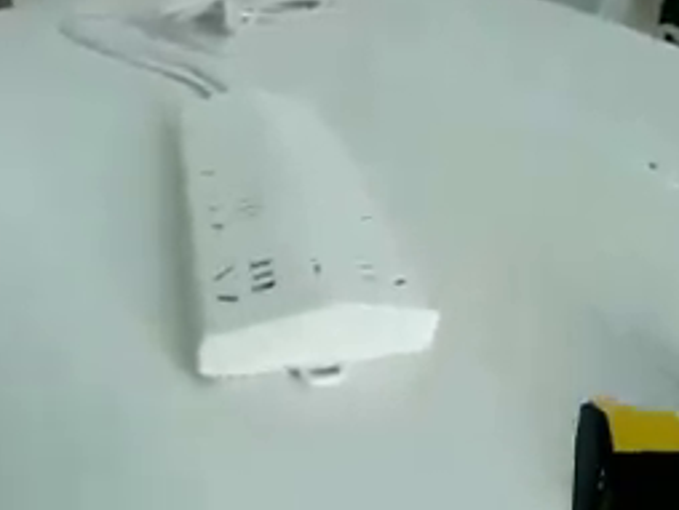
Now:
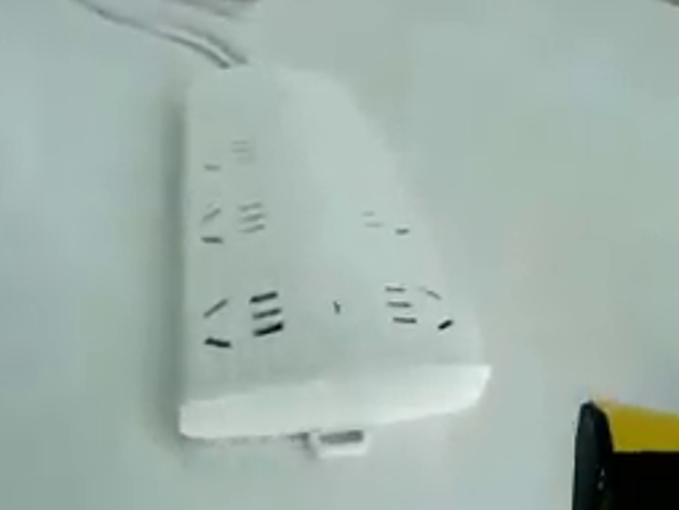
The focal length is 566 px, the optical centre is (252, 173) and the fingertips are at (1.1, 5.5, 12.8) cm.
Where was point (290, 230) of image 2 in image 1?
[270, 233]
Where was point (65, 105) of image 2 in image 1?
[67, 131]
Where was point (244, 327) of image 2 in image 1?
[233, 318]
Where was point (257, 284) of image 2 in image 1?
[245, 279]
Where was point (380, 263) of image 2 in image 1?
[351, 257]
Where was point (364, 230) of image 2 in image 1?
[337, 230]
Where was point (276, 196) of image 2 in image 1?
[259, 202]
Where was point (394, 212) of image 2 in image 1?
[362, 211]
